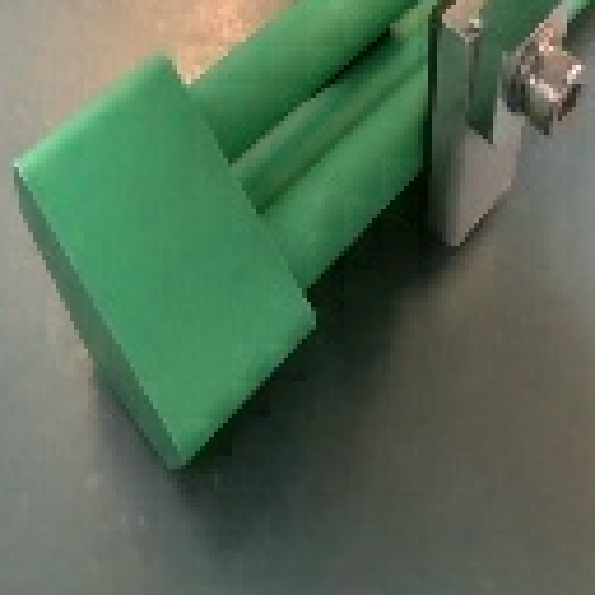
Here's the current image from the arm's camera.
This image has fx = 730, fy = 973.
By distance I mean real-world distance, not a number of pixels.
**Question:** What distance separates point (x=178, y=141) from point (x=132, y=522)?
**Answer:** About 0.048 m

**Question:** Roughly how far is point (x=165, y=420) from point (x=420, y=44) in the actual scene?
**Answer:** About 0.080 m

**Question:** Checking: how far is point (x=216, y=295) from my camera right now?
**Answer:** About 0.111 m

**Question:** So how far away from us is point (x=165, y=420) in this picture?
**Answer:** About 0.108 m

